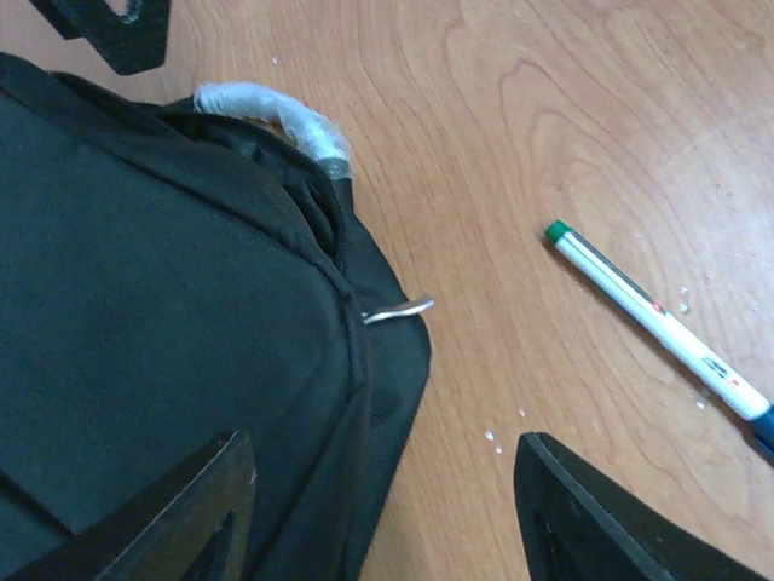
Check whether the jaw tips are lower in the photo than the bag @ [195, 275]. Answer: Yes.
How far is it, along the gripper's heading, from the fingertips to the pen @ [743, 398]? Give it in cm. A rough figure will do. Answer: I'd say 6 cm.
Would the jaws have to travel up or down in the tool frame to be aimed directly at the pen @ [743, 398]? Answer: The gripper should go down.
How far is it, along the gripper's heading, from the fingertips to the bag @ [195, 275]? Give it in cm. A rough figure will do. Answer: I'd say 7 cm.
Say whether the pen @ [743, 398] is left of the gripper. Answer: no
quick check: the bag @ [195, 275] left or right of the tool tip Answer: Going by the photo, left.
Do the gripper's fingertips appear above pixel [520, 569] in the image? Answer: Yes.
